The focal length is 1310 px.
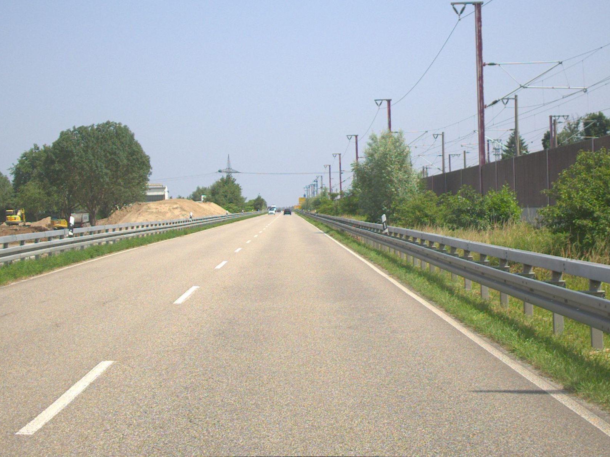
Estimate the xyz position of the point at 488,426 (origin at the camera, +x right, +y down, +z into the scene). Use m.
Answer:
(1.30, 1.40, 9.25)

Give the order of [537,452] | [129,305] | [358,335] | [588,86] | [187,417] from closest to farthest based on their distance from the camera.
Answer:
[537,452]
[187,417]
[358,335]
[129,305]
[588,86]

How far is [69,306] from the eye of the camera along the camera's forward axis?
20.2 meters

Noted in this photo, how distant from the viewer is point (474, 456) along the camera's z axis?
8.14m

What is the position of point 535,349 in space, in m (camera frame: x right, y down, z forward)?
(2.36, 1.23, 13.40)

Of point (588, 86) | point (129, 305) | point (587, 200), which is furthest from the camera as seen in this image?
point (588, 86)

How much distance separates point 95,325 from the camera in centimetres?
1689

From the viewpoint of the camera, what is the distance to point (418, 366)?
12.6 metres

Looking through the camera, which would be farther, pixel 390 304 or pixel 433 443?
pixel 390 304

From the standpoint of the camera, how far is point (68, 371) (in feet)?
39.6

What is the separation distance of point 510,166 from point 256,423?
2118 inches

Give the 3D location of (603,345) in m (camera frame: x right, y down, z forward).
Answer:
(3.18, 1.25, 13.97)

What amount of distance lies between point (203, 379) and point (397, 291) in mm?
12469

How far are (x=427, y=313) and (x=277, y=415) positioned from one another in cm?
964

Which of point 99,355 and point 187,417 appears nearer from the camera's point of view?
point 187,417

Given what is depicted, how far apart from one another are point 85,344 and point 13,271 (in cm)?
1267

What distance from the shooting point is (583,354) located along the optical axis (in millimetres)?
13245

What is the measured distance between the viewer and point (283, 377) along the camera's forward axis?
11.8 m

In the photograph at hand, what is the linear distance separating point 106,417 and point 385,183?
221ft

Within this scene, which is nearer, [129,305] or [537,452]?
[537,452]

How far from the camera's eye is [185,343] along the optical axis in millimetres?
14536

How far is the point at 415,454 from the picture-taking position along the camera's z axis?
26.8 feet

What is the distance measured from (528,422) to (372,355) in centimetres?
436
